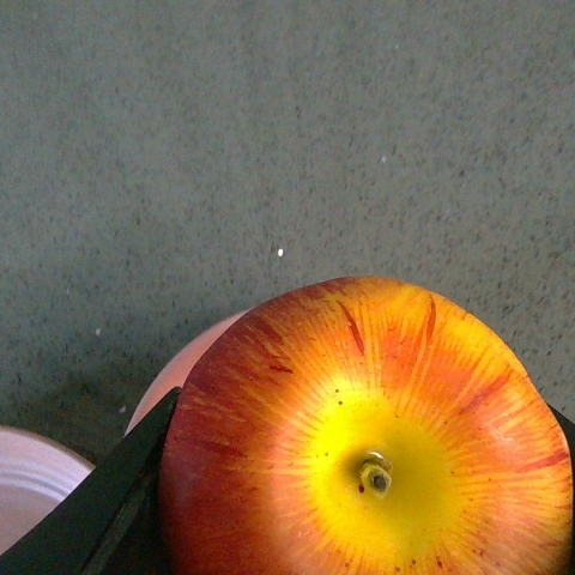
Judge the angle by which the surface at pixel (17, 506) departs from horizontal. Approximately 17°
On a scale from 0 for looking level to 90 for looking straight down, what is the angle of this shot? Approximately 64°
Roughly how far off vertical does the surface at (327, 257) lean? Approximately 90°
